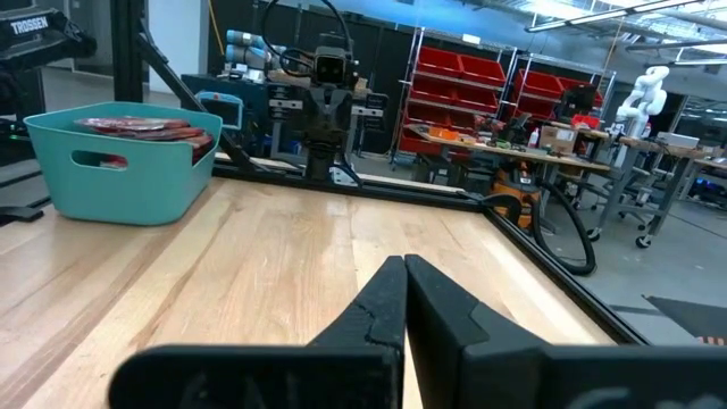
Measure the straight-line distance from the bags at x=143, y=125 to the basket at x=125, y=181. 100 mm
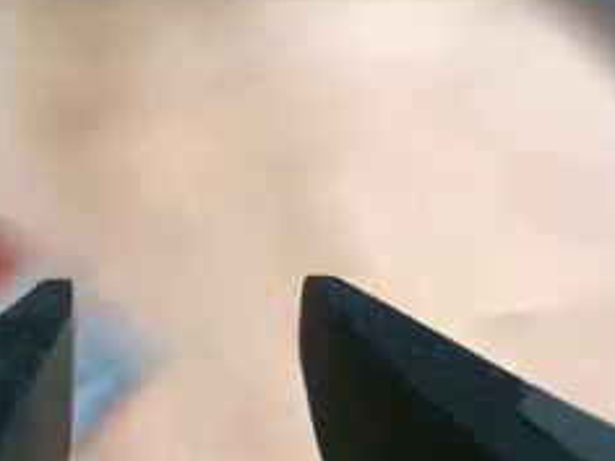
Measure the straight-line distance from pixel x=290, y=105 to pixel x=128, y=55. 96 mm
